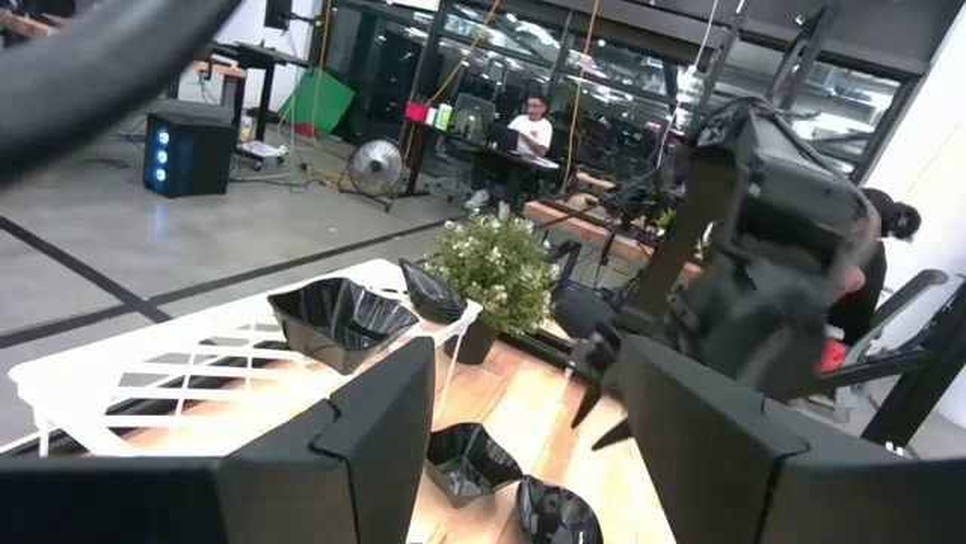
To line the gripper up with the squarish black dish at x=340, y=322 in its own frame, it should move 13 centimeters left and 11 centimeters down.
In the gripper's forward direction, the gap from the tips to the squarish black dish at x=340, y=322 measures 25 centimeters.
